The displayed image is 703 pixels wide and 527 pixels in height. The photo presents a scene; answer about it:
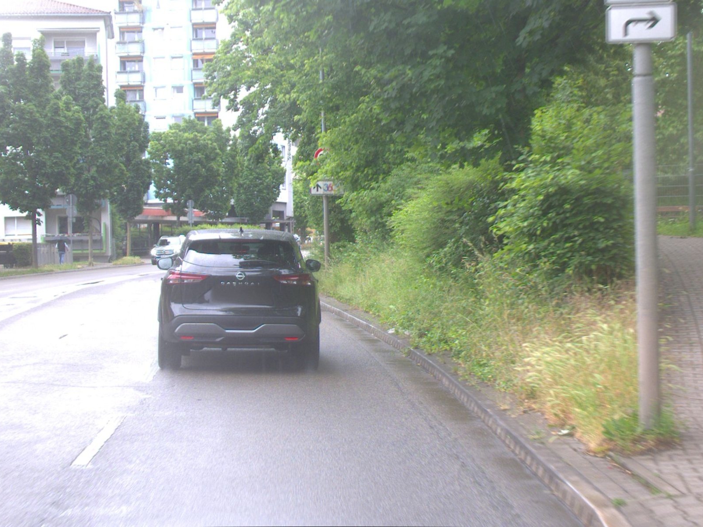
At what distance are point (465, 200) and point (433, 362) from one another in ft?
14.3

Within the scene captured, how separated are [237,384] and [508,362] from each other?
2.97m

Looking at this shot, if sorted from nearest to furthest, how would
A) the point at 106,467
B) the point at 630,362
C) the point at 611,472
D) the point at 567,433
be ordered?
the point at 611,472, the point at 106,467, the point at 567,433, the point at 630,362

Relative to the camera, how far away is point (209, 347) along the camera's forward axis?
1603cm

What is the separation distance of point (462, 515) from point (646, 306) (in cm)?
550

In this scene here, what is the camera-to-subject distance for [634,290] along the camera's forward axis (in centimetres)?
1418

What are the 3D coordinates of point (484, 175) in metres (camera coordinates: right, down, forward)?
(1.95, -1.28, 22.12)

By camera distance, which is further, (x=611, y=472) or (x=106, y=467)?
(x=106, y=467)

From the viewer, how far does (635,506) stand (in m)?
7.81

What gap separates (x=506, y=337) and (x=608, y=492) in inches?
278

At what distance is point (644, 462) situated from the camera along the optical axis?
904 cm

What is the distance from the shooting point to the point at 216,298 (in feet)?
52.4

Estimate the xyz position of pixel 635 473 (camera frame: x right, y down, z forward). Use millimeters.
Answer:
(1656, 1217, 8829)

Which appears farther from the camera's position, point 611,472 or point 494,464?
point 494,464

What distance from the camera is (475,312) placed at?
18.7 m

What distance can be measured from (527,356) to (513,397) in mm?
1395

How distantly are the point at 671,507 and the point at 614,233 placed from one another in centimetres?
667

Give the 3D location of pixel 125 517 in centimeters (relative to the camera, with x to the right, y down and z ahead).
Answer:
(-121, 135, 804)

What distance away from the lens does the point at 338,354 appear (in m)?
19.5

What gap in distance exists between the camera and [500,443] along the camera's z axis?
36.3ft

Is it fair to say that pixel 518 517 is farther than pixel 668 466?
No

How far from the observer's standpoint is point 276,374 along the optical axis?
1595cm

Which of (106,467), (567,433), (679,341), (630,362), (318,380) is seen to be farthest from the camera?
(318,380)
